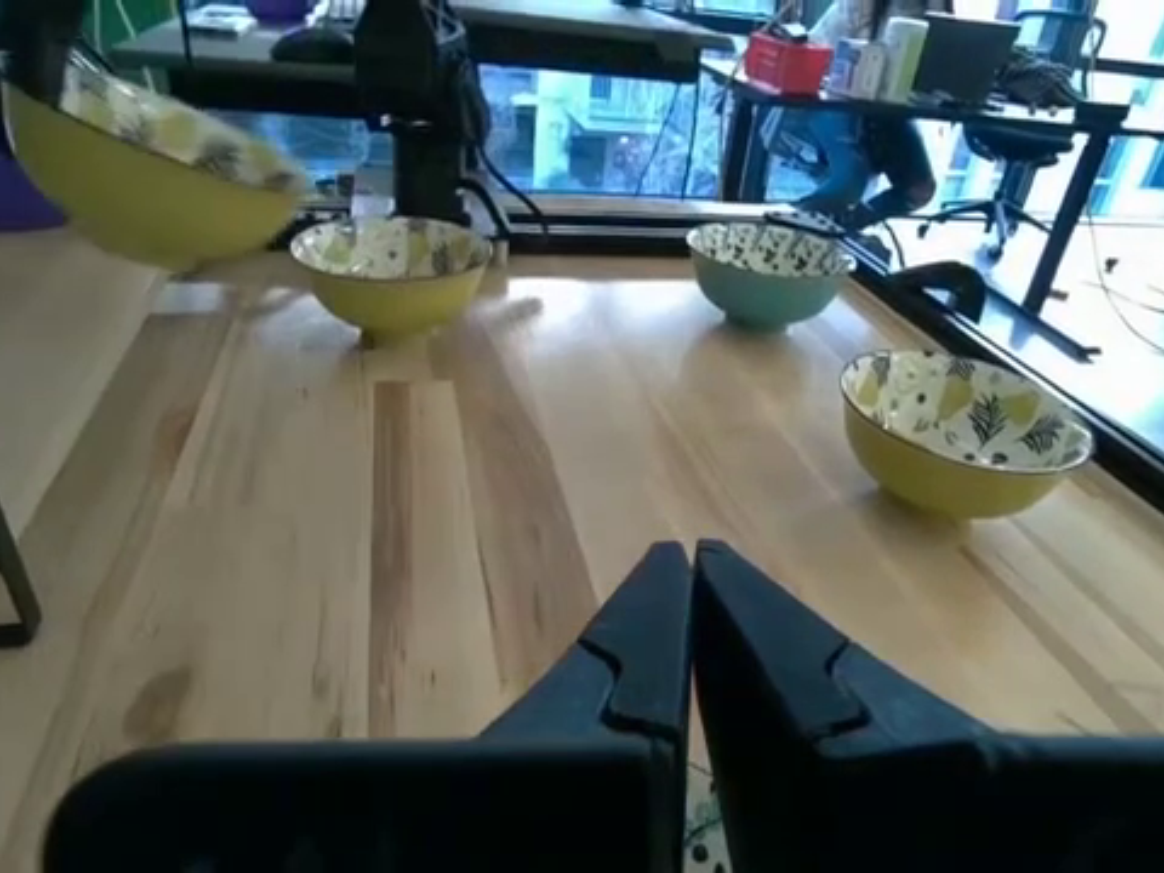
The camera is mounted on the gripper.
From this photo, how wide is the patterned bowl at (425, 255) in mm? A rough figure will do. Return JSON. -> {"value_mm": 97}
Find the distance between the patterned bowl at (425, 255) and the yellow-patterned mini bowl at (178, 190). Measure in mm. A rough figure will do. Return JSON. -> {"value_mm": 230}
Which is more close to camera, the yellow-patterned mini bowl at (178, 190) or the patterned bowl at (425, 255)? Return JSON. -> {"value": "yellow-patterned mini bowl"}
